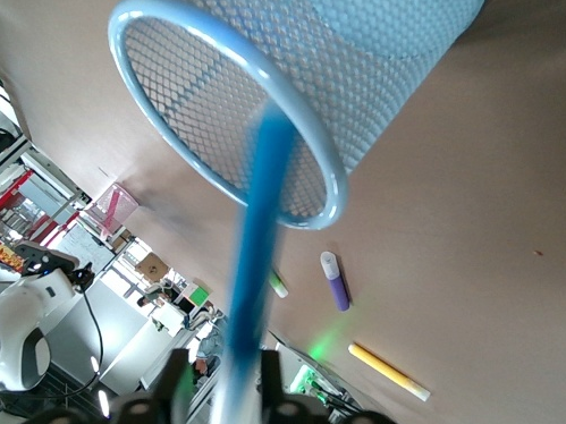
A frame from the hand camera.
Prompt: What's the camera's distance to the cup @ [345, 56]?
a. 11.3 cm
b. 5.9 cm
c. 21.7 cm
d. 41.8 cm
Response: a. 11.3 cm

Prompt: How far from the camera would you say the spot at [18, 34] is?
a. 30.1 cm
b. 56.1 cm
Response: b. 56.1 cm

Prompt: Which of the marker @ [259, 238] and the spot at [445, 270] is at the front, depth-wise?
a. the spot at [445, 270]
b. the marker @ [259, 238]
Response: b. the marker @ [259, 238]

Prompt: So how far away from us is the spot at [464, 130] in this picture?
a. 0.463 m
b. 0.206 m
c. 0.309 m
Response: b. 0.206 m

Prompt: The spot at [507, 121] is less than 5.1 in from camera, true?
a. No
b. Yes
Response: a. No

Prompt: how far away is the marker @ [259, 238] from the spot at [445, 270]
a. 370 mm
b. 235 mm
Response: b. 235 mm

